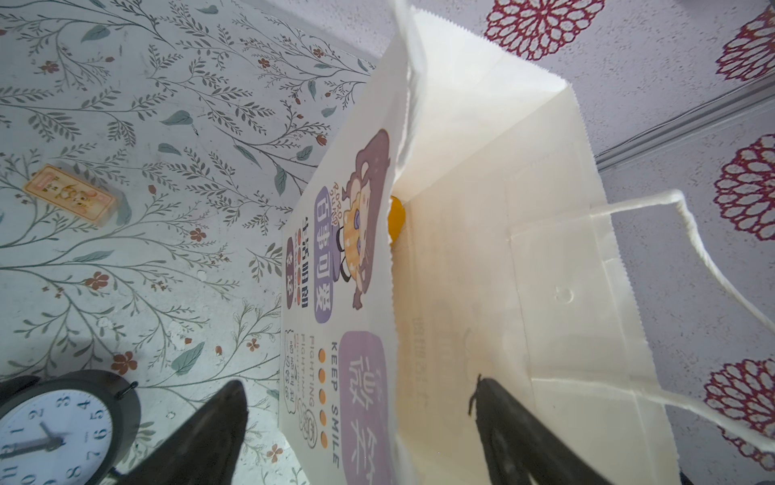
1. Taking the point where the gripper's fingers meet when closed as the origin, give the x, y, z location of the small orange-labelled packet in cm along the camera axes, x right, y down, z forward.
-27.1, -8.6, 15.5
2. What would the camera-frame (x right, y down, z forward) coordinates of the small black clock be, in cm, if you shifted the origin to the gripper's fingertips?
-23.1, 8.5, 10.8
